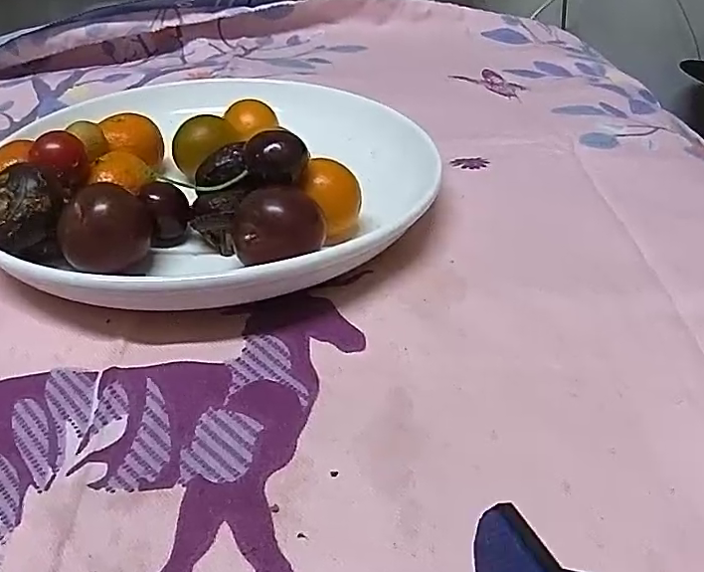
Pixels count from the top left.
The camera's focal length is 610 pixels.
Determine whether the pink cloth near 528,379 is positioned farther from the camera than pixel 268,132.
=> nope
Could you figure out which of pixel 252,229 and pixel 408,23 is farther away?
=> pixel 408,23
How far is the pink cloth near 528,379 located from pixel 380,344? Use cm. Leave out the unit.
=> 6.0
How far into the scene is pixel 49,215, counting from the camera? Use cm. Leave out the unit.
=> 24.4
